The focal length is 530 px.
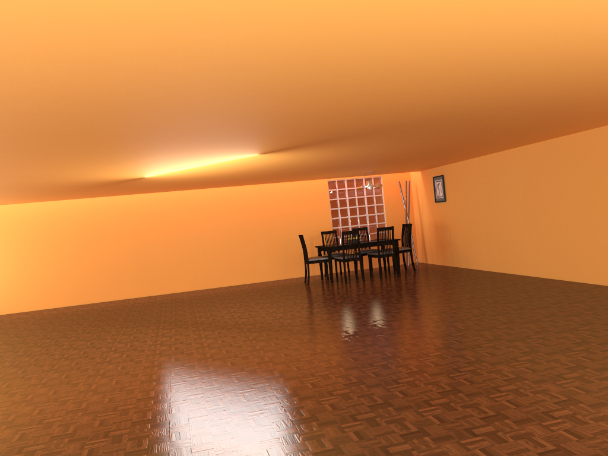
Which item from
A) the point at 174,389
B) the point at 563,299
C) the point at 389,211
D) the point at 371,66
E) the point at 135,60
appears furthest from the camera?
the point at 389,211

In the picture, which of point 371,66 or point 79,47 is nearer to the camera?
point 79,47

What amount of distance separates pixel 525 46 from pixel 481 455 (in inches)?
69.7

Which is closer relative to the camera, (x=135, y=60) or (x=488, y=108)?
(x=135, y=60)

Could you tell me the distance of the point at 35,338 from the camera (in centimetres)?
596

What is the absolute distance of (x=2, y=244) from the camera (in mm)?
8421

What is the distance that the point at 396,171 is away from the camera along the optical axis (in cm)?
925

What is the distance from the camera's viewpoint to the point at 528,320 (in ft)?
14.7

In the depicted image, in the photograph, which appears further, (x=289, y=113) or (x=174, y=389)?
(x=174, y=389)

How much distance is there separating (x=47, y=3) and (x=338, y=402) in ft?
7.80

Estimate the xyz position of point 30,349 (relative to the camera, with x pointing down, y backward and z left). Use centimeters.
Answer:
(124, -537, 279)

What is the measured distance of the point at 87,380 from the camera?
3950 millimetres

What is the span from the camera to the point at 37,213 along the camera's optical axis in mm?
8548

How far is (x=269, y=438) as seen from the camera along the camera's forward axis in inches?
101

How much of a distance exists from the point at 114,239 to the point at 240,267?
2172 mm

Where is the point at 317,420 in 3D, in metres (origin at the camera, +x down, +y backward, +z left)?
(1.00, -2.73, -0.07)

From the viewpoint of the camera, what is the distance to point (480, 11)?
1.85m

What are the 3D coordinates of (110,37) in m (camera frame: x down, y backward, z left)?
(-0.64, -1.75, 0.64)

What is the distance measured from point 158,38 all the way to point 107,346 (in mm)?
4047

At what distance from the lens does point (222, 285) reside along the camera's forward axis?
9.26 meters

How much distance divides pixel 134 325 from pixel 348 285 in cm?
311

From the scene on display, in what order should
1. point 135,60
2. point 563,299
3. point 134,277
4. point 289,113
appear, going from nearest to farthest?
point 135,60
point 289,113
point 563,299
point 134,277

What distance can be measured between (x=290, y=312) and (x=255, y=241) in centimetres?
349
